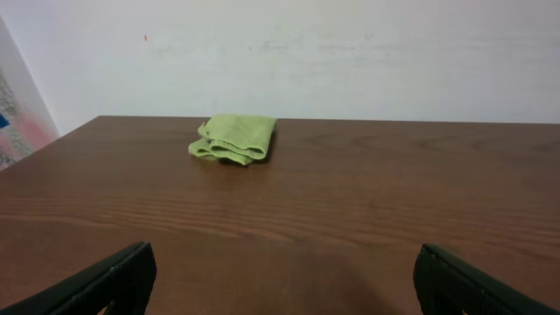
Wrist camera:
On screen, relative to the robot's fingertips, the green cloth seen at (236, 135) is higher.
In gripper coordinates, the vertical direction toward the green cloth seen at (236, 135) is down.
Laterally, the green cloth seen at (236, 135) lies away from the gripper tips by 77 millimetres to the left.
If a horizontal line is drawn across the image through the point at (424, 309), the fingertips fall above it.
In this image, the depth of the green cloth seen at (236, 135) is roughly 481 millimetres.
